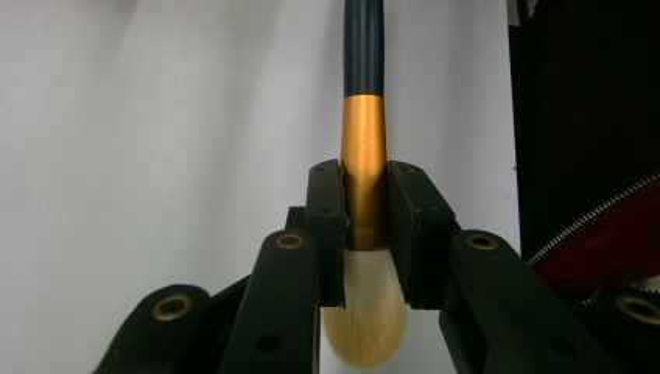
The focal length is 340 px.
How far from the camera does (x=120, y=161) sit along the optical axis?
19.5 centimetres

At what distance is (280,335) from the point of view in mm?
50

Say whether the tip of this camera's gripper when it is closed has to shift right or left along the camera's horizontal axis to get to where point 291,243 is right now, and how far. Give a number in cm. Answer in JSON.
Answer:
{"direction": "left", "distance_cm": 1.8}

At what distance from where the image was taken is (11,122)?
0.194 m

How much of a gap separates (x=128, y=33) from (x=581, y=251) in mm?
318

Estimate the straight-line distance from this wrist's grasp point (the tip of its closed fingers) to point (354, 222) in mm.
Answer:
24

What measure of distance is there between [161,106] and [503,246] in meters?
0.204

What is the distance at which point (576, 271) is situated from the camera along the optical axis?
21.0 cm

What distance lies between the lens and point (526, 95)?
0.781 ft

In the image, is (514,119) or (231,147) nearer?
(231,147)

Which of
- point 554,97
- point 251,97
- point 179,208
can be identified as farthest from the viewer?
point 554,97

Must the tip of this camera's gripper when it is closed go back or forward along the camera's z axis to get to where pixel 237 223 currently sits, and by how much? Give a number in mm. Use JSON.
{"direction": "forward", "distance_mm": 81}

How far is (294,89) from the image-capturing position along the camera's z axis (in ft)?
0.713

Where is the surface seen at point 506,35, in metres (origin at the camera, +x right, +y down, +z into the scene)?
(0.129, -0.111, 0.245)

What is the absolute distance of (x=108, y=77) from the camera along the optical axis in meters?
0.207

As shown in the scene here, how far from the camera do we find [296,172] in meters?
0.204

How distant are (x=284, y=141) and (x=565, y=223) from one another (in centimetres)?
18.8

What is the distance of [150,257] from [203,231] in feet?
0.101

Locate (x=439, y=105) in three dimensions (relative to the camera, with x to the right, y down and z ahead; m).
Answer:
(0.073, -0.055, 0.225)

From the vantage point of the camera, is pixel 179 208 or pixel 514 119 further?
pixel 514 119

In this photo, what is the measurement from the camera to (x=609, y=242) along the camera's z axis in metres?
0.201

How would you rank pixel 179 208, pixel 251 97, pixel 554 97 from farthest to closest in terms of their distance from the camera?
1. pixel 554 97
2. pixel 251 97
3. pixel 179 208

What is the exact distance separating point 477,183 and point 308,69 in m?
0.131

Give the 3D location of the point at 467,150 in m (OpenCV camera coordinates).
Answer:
(0.089, -0.024, 0.219)

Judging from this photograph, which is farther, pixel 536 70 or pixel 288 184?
pixel 536 70

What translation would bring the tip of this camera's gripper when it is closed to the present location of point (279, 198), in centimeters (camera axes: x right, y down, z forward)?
(-4.0, 0.5, 8.7)

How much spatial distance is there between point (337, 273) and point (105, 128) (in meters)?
0.190
